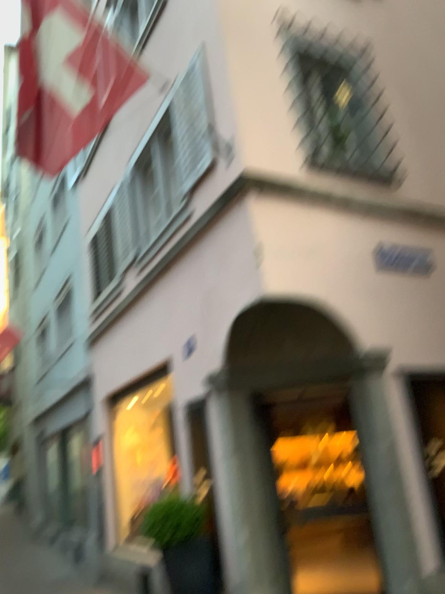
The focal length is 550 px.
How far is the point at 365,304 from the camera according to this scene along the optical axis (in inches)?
187

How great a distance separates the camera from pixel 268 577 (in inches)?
180

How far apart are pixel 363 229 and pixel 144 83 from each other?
7.50 ft

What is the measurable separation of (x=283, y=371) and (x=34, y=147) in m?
2.74

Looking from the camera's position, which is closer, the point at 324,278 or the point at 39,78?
the point at 39,78

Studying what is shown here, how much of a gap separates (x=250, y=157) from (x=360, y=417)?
240cm

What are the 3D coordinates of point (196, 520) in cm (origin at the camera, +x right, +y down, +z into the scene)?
(-23, 191, 472)

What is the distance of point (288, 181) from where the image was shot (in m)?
4.75

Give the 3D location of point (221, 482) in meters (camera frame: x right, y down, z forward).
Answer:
(-0.01, 1.54, 4.61)

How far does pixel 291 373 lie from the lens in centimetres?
490

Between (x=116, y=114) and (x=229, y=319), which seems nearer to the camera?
(x=116, y=114)

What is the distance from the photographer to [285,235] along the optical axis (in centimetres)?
457

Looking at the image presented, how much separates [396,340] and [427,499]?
1312mm

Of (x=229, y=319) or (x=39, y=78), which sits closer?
(x=39, y=78)

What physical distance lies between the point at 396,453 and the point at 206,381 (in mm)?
1682

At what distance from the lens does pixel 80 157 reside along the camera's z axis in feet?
13.3

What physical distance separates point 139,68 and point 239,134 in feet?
3.53

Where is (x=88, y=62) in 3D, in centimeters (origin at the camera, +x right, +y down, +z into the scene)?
(-109, -190, 446)

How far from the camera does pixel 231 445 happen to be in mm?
4685

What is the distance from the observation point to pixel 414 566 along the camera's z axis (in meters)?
4.26

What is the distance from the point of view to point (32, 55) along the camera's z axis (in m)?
4.18
